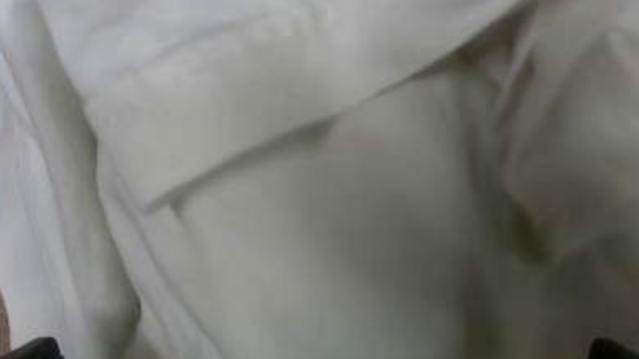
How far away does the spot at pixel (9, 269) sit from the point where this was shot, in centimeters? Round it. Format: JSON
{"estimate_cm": 12}

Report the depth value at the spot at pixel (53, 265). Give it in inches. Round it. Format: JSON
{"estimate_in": 5}

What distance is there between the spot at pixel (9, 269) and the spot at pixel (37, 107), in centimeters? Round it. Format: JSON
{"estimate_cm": 4}

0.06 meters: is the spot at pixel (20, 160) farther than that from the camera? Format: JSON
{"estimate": true}

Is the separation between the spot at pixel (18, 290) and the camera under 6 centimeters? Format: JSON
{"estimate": false}

